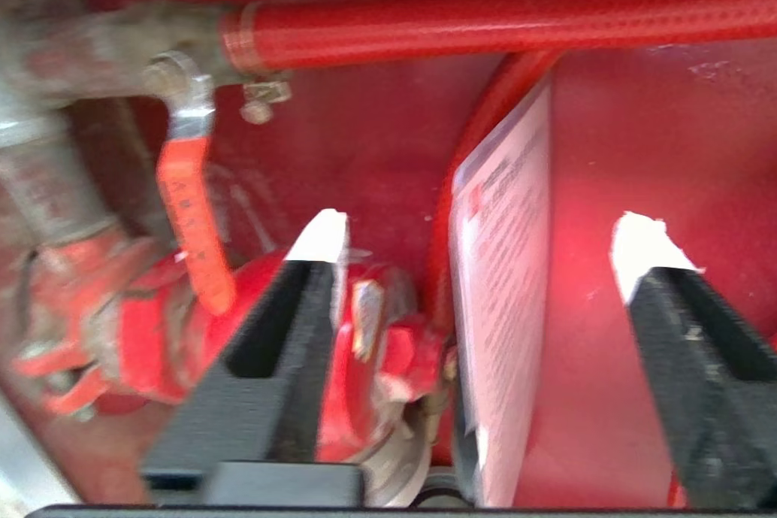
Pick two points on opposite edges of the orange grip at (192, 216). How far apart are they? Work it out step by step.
Real size: about 7.2 cm
Opposite edges: (178, 139), (210, 311)
Size in the image = sqrt((210 - 178)^2 + (311 - 139)^2) = 175 px
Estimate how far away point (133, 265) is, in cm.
27.3
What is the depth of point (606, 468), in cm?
35.4
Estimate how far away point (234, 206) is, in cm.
33.1
